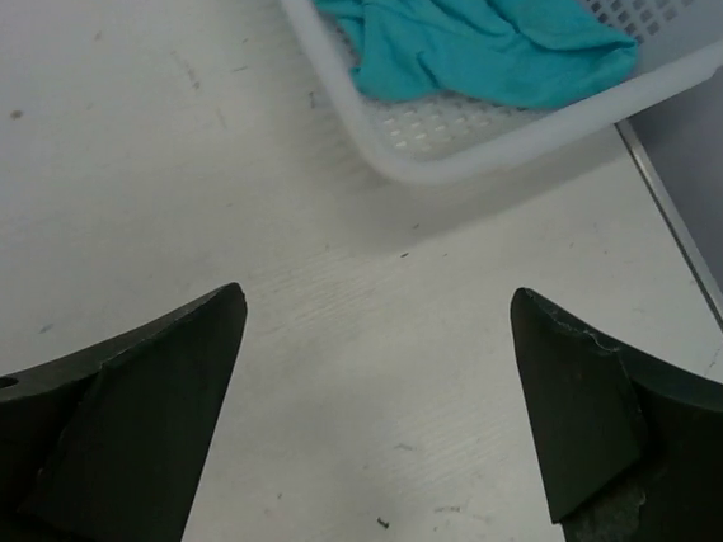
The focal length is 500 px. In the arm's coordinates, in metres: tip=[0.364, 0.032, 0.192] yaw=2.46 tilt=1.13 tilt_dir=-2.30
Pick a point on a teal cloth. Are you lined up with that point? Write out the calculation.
Teal cloth: at (468, 14)
Where the gripper would land if it went straight down: (356, 335)
Offset right in the picture ~ 0.071 m
Offset up in the picture ~ 0.221 m
Picture right, in the arm's axes = (cos(yaw), sin(yaw)) = (cos(2.46), sin(2.46)) = (-0.777, 0.630)
Picture up, in the arm's axes = (-sin(yaw), cos(yaw)) = (-0.630, -0.777)
Move = offset right * picture right + offset up * picture up = 0.071 * (-0.777, 0.630) + 0.221 * (-0.630, -0.777) = (-0.194, -0.127) m
Target = tip + move = (0.364, 0.032) + (-0.194, -0.127) = (0.170, -0.095) m
Distance to move = sqrt((-0.194)**2 + (-0.127)**2) = 0.232 m
Lined up (within 0.02 m)? 0.232 >= 0.02, so no
